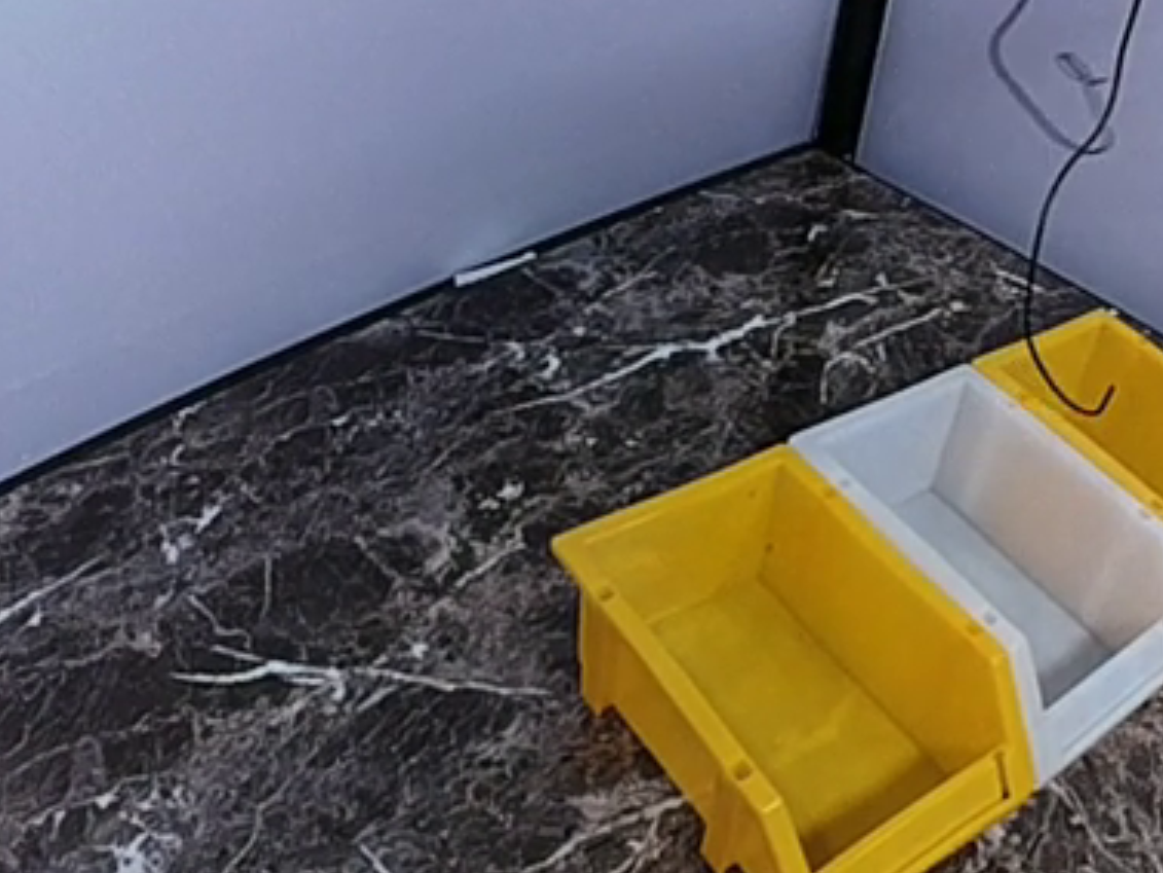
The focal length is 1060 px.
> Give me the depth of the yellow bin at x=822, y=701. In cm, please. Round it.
About 45 cm.
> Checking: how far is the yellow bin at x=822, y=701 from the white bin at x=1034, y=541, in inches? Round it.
6 in
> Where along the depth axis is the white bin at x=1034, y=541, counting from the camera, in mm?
The depth is 514 mm.
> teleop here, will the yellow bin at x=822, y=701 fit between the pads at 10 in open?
Yes.
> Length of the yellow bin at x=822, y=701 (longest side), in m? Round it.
I'd put the yellow bin at x=822, y=701 at 0.18 m.
